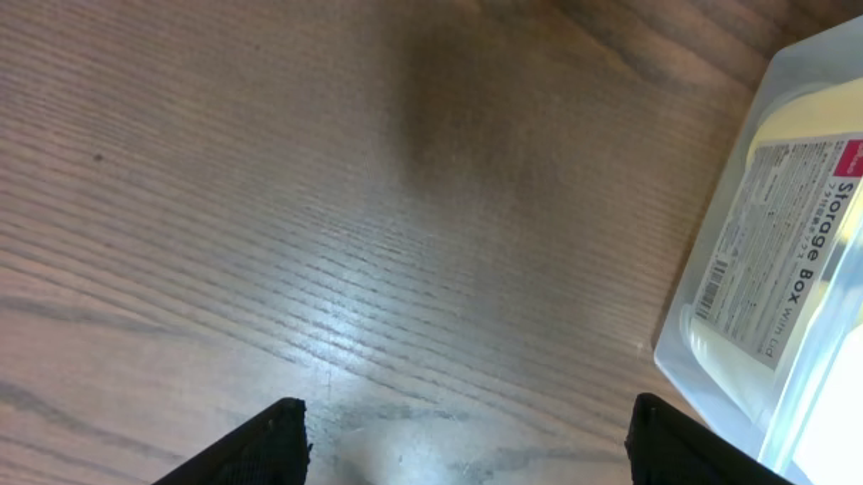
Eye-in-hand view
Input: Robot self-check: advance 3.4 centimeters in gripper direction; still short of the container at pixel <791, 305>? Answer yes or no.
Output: yes
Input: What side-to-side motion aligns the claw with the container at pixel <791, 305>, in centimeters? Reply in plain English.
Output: The horizontal offset in the image from the tool tip to the container at pixel <791, 305> is 10.8 centimeters right.
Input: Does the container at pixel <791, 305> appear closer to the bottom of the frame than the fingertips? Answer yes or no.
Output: No.
